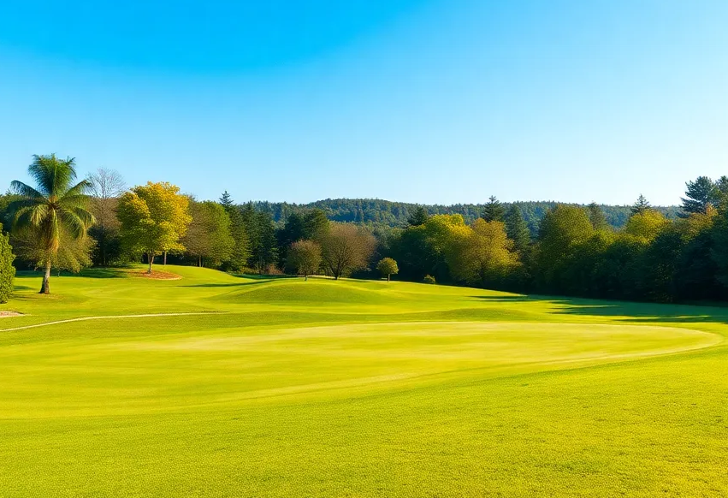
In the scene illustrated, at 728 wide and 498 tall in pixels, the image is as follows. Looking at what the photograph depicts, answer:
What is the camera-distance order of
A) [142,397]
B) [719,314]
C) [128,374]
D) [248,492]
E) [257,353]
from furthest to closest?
[719,314]
[257,353]
[128,374]
[142,397]
[248,492]

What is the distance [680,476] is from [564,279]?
227 feet

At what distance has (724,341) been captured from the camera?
17589mm

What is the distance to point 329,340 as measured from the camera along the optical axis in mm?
19917

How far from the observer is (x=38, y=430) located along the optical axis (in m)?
8.44

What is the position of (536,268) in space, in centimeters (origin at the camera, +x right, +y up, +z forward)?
(2336, -256, 7914)

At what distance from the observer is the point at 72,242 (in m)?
45.4

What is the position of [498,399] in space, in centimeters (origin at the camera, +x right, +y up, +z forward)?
(197, -220, 869)

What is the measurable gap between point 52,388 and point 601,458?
11.0 metres

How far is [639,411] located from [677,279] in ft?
182

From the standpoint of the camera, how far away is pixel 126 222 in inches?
2680

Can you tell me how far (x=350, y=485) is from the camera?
513 cm

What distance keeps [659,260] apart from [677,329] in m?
38.0

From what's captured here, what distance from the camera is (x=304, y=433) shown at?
713 cm

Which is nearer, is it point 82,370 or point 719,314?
point 82,370

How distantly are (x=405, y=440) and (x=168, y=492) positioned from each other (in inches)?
99.8

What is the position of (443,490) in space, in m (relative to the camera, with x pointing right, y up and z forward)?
(0.66, -2.01, 4.96)

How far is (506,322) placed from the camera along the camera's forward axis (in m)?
27.5

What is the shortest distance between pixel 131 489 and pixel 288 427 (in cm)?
244

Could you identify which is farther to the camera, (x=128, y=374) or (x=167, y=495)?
(x=128, y=374)

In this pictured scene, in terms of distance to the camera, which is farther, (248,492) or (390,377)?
(390,377)

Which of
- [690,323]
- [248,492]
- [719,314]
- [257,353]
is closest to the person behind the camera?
[248,492]

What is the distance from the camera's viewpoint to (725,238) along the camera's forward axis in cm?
4885
